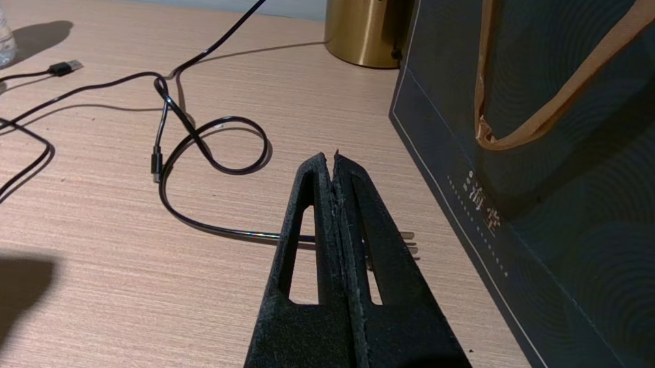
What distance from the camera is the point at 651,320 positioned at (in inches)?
7.20

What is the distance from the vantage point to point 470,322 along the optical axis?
10.70 inches

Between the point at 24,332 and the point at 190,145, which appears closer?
the point at 24,332

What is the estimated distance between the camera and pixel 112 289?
0.261 meters

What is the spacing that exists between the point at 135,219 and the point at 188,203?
38 mm

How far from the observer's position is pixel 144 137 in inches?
14.49

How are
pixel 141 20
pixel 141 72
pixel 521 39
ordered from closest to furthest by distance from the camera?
pixel 521 39, pixel 141 72, pixel 141 20

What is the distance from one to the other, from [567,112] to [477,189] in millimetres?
84

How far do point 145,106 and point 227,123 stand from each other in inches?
3.28

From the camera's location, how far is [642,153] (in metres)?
0.179

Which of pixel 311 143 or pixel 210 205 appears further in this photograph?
pixel 311 143

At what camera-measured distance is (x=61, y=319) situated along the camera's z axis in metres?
0.243

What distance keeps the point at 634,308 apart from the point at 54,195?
13.88 inches

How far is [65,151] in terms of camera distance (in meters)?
0.348

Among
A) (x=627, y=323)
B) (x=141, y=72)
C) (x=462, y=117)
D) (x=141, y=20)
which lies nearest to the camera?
(x=627, y=323)

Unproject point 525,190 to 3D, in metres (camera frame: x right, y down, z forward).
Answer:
(0.105, 0.003, 0.243)

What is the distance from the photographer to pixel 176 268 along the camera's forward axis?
276 mm

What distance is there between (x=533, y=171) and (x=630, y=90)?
0.065 m

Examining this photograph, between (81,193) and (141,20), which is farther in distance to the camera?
(141,20)

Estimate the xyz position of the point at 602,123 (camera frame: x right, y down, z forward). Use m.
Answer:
(0.115, -0.025, 0.194)

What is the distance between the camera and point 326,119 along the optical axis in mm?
410

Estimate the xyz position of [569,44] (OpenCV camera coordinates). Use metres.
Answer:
(0.107, -0.062, 0.204)

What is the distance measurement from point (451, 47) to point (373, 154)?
11.5cm
